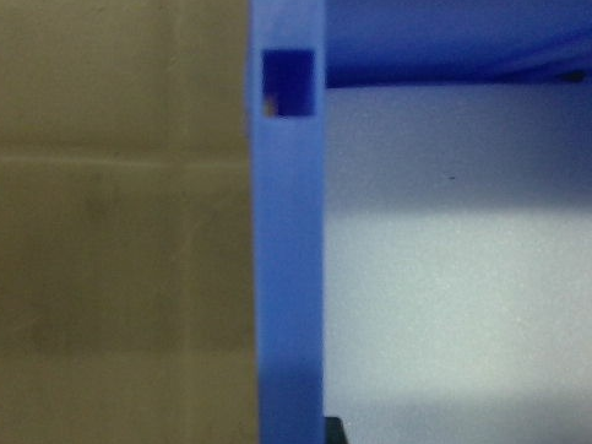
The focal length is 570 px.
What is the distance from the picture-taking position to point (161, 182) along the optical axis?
34.0 cm

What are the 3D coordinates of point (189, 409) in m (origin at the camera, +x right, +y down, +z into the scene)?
(-0.071, 0.125, 0.371)

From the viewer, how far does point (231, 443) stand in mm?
379

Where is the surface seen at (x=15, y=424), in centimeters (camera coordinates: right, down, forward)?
(-18.6, 13.5, 36.0)

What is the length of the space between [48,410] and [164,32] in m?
0.251

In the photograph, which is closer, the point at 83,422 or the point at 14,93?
the point at 14,93

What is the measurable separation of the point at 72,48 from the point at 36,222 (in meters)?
0.105

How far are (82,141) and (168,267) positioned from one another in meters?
0.091

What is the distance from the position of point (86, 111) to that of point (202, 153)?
0.071m

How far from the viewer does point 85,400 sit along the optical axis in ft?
1.188

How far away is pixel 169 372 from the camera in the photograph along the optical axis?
36.4cm

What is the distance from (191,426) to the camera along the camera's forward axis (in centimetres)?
37.4

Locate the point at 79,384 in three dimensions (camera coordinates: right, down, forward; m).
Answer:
(-0.142, 0.106, 0.359)

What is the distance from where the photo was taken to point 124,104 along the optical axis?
0.329 meters

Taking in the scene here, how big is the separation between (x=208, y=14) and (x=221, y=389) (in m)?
0.234

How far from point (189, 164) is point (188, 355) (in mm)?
124

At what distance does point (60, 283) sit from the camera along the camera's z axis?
0.345m

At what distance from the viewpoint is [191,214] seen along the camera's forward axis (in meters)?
0.345

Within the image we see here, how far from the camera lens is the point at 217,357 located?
14.41 inches

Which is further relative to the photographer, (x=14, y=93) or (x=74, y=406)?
(x=74, y=406)
